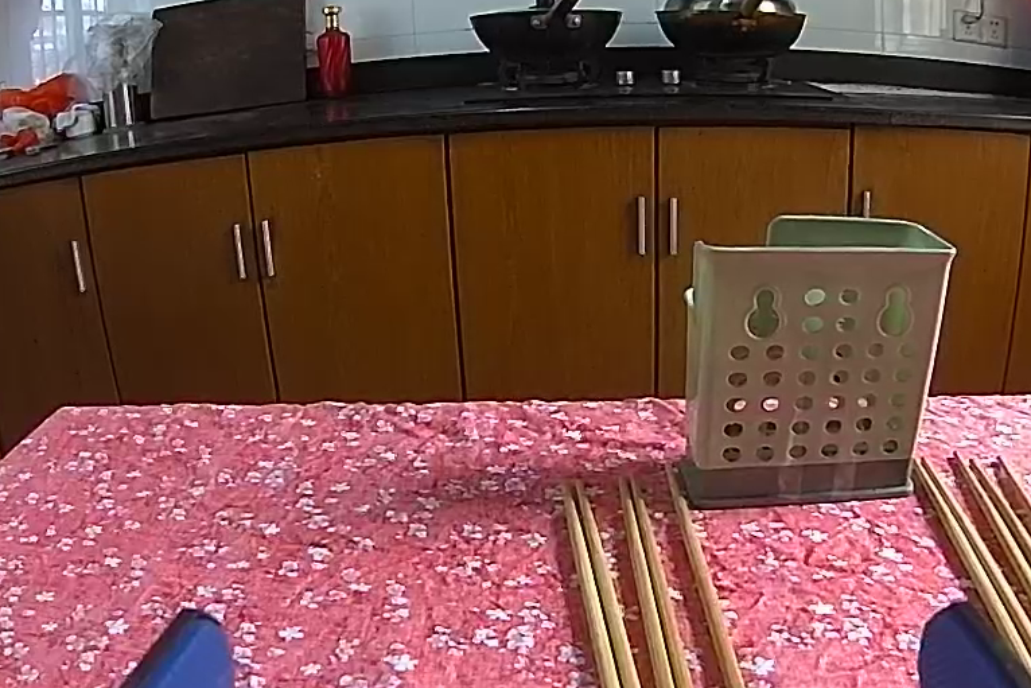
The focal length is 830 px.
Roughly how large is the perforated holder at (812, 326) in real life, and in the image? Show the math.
Actual span ~ 15.4 cm
Edge pixels: (811, 499), (824, 217)
Span in pixels = sqrt((824 - 811)**2 + (499 - 217)**2) = 282 px
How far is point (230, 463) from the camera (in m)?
0.48
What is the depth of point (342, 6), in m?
1.81
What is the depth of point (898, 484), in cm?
44.0
